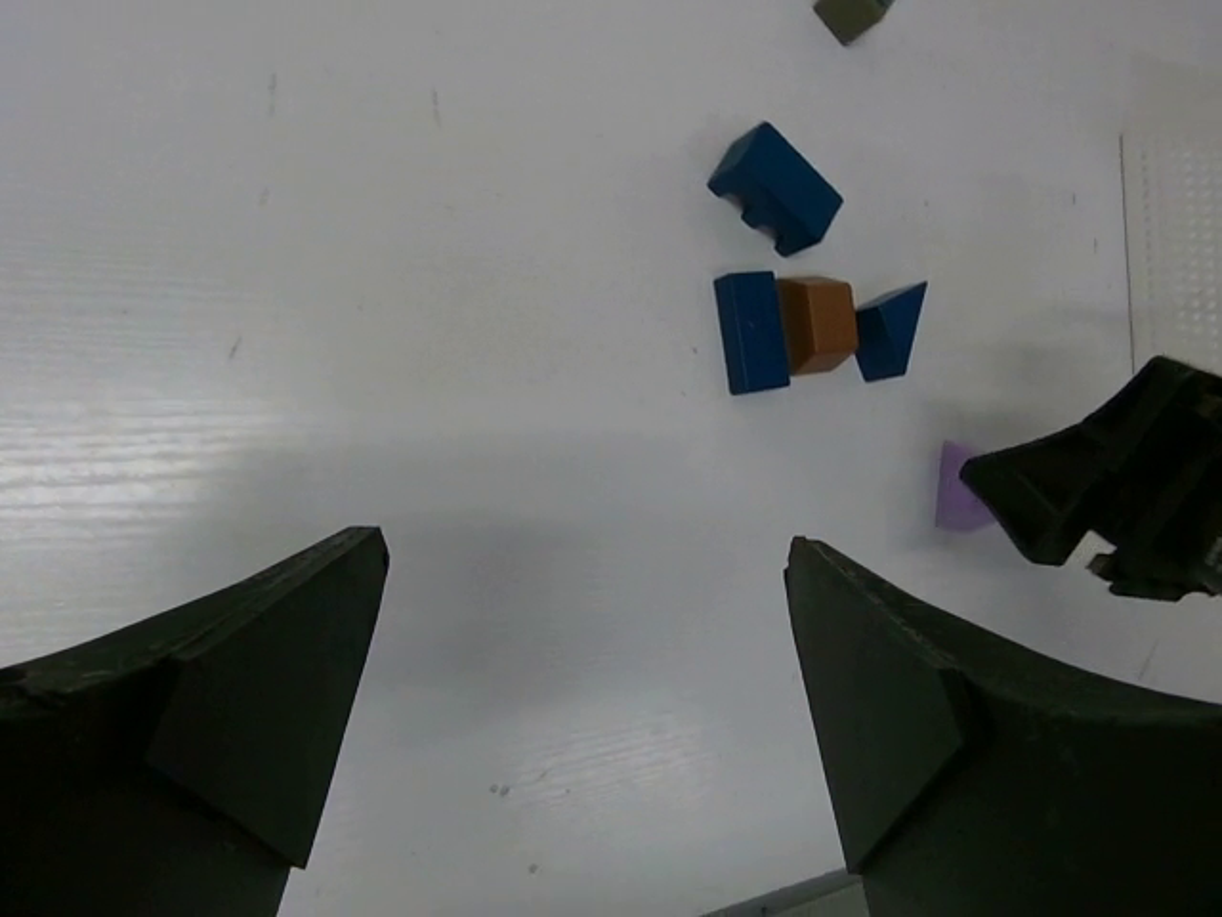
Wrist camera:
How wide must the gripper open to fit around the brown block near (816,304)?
36 mm
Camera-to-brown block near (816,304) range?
377 mm
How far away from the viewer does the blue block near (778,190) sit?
362 mm
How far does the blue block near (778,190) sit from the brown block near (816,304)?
59 mm
